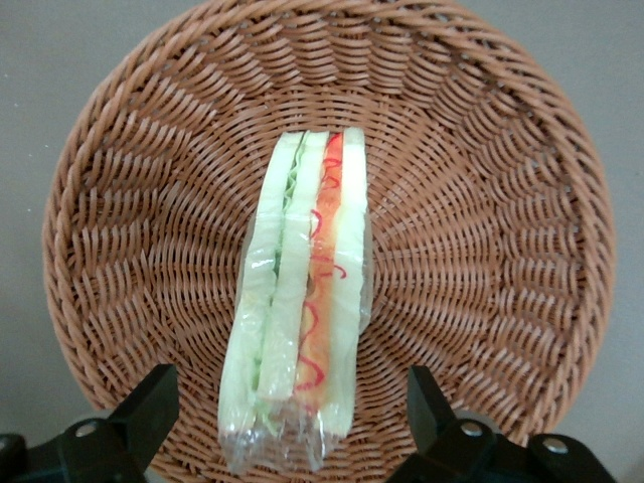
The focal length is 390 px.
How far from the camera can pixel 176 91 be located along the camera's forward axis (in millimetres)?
200

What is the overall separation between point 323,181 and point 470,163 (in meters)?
0.101

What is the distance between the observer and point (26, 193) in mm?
250

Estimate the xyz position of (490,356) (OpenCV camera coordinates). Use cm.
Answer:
(10.2, 6.8, 24.0)

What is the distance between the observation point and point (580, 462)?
3.53 inches

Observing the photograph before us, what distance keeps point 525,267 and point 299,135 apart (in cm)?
14.9

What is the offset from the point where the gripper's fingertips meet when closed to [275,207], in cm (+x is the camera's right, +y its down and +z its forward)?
(-1.0, -7.0, 1.3)

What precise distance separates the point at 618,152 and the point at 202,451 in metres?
0.311

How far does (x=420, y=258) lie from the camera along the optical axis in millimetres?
237

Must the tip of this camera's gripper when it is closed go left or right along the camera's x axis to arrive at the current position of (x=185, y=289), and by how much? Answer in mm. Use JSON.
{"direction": "left", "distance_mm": 75}

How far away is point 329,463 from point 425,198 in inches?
6.85

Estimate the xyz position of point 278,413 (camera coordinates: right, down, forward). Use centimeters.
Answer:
(-1.6, 5.7, 13.3)

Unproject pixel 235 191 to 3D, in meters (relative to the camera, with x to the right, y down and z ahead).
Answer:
(-0.053, -0.033, 0.232)

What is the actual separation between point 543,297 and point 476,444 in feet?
0.482

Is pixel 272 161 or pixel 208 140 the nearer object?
pixel 272 161

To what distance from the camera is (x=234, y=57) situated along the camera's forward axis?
7.76 inches

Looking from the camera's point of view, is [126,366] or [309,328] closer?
[309,328]

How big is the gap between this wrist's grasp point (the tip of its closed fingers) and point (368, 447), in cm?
11.8

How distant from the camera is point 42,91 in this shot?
9.38 inches

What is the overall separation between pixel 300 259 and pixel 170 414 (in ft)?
0.246

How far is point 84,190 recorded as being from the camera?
0.654 ft

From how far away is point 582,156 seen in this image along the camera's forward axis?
18.2 cm

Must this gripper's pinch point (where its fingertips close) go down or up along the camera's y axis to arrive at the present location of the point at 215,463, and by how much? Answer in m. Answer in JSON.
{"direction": "down", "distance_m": 0.077}

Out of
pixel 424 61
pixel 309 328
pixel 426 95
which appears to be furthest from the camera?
pixel 426 95

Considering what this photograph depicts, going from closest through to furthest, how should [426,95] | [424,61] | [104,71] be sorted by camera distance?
[424,61] → [426,95] → [104,71]

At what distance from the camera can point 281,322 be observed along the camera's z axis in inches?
5.74

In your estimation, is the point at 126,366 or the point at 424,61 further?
the point at 126,366
